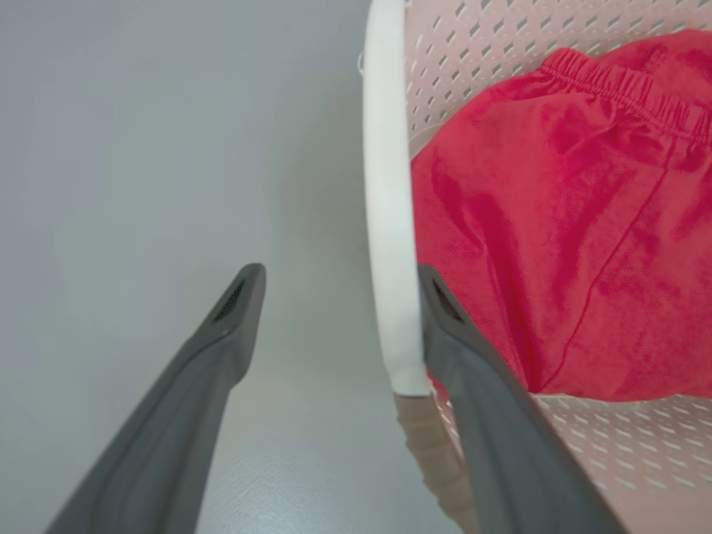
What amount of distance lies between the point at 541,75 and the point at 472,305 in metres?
0.117

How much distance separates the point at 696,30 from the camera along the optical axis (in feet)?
0.549

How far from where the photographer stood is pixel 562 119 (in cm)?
17.0

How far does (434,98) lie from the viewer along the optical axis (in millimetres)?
177

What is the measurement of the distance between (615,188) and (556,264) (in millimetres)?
43

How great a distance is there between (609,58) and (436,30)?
9.4cm

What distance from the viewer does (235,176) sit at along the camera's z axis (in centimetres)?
22.4

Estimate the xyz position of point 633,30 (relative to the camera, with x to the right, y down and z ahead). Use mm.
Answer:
(133, -113, 173)

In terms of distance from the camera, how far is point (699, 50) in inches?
6.36

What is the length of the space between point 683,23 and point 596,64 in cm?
4.6

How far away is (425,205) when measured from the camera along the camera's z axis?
0.178 m

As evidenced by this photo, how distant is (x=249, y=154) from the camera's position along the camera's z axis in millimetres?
224

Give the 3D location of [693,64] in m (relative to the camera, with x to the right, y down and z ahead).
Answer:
(0.152, -0.091, 0.163)

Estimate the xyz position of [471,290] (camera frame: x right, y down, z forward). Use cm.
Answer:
(5.4, 1.1, 17.4)

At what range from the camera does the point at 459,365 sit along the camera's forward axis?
7.7cm

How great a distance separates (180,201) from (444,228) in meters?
0.163

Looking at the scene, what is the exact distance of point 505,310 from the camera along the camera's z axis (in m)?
0.175

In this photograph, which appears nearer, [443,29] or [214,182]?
[443,29]

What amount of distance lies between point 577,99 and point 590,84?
0.011m
